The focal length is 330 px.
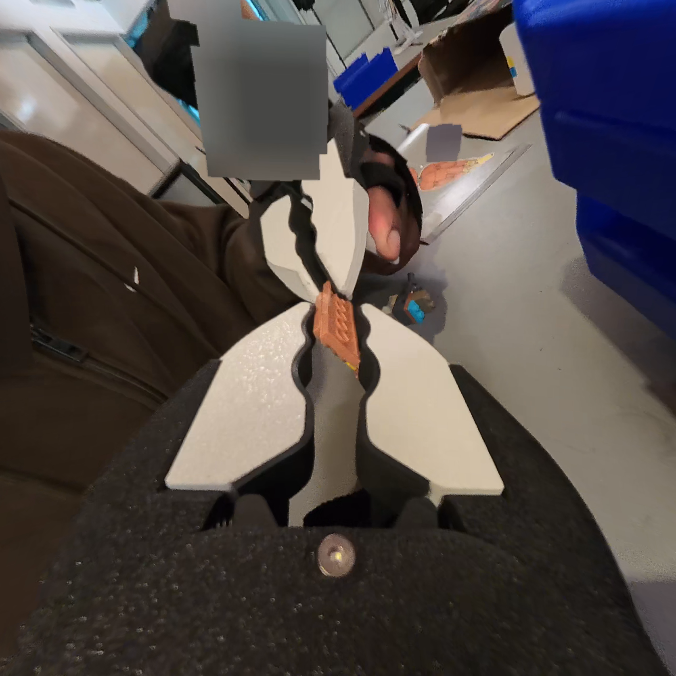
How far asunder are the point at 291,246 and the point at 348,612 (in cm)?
14.3

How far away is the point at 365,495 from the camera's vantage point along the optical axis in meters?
0.174

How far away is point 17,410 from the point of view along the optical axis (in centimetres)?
17.8

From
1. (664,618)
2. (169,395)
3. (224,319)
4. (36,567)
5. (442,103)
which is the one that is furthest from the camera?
(442,103)

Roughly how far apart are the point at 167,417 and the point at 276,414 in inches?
0.99

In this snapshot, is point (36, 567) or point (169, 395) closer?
point (36, 567)

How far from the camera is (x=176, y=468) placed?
6.6cm

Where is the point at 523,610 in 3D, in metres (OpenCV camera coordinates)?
(0.025, 0.037, 0.046)

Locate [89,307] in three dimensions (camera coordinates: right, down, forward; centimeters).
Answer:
(-17.9, -2.3, 23.2)

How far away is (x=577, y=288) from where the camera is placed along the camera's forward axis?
17.2cm

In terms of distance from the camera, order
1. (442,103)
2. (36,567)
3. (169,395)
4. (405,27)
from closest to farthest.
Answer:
(36,567) < (169,395) < (442,103) < (405,27)

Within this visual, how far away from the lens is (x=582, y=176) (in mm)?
100

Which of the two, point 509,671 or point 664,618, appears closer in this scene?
point 509,671

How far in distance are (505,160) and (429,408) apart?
0.299 metres

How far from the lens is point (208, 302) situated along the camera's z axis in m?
0.348

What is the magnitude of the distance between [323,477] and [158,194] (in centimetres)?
87.4

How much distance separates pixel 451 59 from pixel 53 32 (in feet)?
11.887

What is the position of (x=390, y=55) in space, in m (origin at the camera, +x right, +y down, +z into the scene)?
(0.243, -1.325, 1.482)

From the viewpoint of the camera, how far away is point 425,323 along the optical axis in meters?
0.228

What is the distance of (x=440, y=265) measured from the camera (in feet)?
0.843

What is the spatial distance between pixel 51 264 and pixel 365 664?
28.7 cm

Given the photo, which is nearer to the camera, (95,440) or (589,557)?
(589,557)

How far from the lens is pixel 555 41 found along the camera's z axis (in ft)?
0.261
